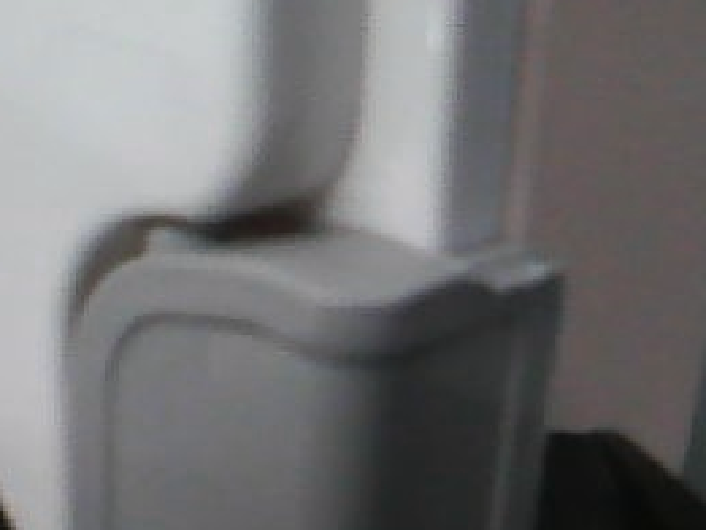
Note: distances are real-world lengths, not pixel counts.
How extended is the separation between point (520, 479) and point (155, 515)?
0.026m

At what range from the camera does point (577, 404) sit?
0.404ft

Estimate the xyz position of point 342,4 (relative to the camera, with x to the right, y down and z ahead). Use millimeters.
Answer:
(-1, -17, 88)

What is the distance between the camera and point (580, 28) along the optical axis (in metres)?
0.097

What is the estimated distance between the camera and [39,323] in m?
0.107

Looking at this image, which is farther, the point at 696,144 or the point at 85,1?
the point at 696,144

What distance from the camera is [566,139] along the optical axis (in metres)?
0.100

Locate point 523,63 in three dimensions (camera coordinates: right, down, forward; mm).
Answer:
(12, -14, 94)

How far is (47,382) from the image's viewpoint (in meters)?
0.106

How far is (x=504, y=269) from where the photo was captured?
91 mm

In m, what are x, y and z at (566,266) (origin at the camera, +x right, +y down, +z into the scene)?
(0.016, 0.000, 0.104)

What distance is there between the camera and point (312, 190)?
0.094 m

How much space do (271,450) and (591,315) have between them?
0.122 feet

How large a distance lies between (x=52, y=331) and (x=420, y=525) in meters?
0.034

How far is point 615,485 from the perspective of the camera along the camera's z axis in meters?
0.104

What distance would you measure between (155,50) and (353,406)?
28mm

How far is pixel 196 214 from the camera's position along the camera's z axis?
0.093m
